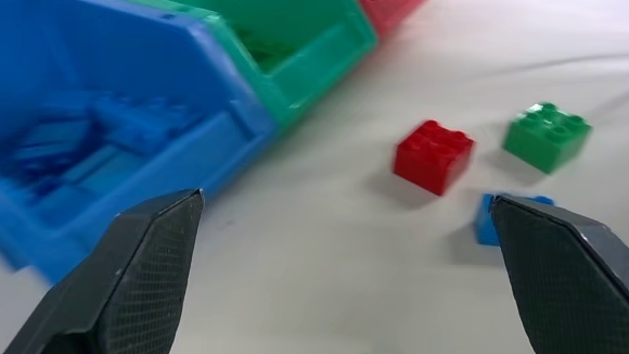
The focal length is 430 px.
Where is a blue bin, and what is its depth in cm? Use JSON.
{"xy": [111, 104], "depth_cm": 24.5}
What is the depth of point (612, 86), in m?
0.301
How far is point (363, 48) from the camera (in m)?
0.283
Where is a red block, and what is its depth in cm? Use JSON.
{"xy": [433, 155], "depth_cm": 22.1}
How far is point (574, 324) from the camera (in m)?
0.071
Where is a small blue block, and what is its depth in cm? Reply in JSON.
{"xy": [484, 229], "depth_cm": 20.0}
